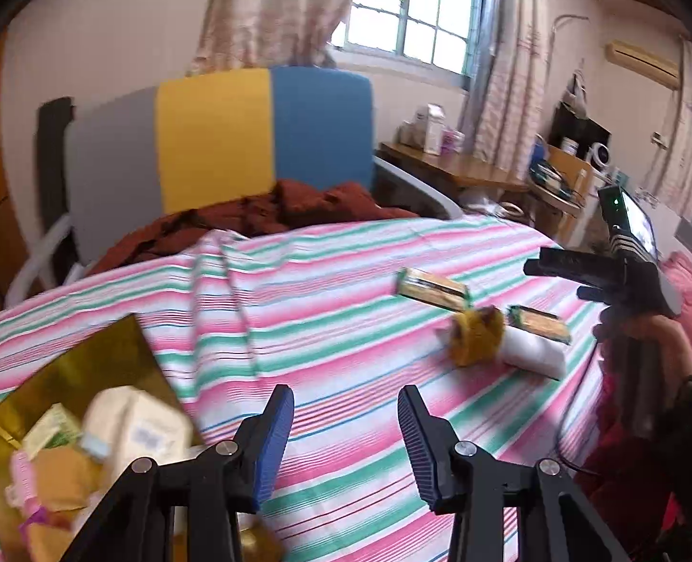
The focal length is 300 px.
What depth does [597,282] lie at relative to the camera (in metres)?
0.159

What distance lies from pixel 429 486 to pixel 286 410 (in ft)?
0.192

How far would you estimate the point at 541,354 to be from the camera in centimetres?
30.3

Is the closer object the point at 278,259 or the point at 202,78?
the point at 278,259

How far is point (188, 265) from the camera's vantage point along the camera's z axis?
16.77 inches

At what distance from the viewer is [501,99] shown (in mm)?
1202

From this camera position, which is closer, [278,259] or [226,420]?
[226,420]

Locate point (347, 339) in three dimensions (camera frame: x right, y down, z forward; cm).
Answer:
(0.2, 6.5, 32.6)

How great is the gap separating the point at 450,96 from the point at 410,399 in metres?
1.719

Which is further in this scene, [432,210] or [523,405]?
[432,210]

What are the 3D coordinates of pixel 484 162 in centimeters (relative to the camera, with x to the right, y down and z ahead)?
(73.9, -65.8, 137.6)

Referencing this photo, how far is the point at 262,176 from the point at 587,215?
2.301 metres

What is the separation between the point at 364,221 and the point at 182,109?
0.720 m

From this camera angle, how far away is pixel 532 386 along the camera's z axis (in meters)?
0.286

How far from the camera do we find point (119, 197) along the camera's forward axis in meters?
0.729

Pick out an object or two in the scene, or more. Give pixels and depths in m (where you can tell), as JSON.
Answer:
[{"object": "chair", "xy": [218, 132], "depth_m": 0.791}, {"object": "gold tray", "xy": [89, 362]}, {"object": "wooden desk", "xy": [452, 166], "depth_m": 1.085}, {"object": "rust-red garment", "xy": [266, 214], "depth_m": 0.774}, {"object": "striped cloth", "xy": [352, 285], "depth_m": 0.408}]

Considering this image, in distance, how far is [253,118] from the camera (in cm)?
81.8

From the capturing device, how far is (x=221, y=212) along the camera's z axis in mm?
809
